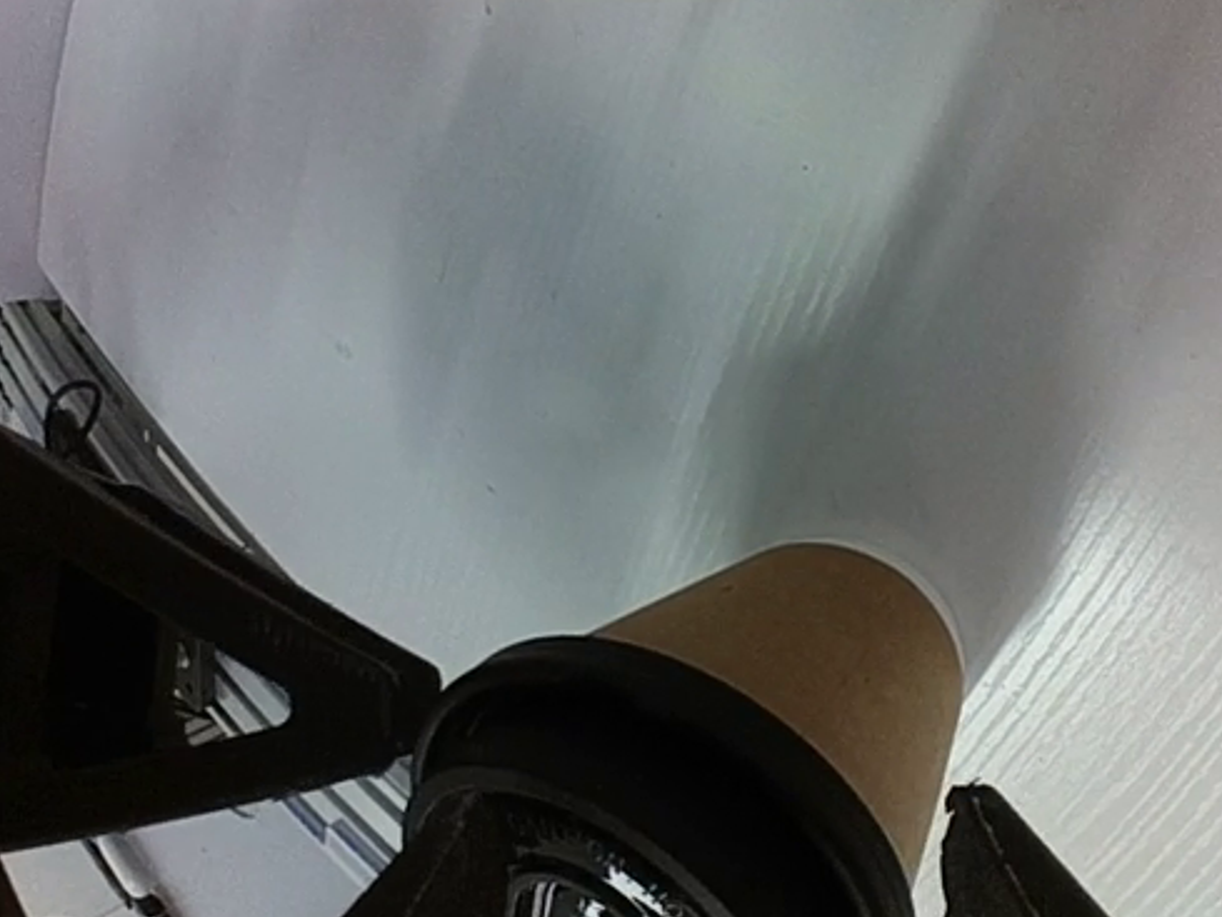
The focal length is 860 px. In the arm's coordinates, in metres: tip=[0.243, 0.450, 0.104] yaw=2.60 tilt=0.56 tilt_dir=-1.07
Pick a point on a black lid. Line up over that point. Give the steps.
Black lid: pixel (685, 845)
Where the gripper would land: (721, 841)
Error right in the picture ≈ -0.004 m
Error up in the picture ≈ 0.000 m
Picture right, in the arm's axes = (cos(yaw), sin(yaw)) = (cos(2.60), sin(2.60)) = (-0.857, 0.516)
Picture up, in the arm's axes = (-sin(yaw), cos(yaw)) = (-0.516, -0.857)
Move = error right * picture right + error up * picture up = -0.004 * (-0.857, 0.516) + 0.000 * (-0.516, -0.857) = (0.003, -0.002) m
Goal = tip + move = (0.243, 0.450) + (0.003, -0.002) = (0.246, 0.448) m
Distance to move = sqrt(0.003^2 + (-0.002)^2) = 0.004 m
Lined up to begin with (within 0.02 m)? 0.004 < 0.02, so yes
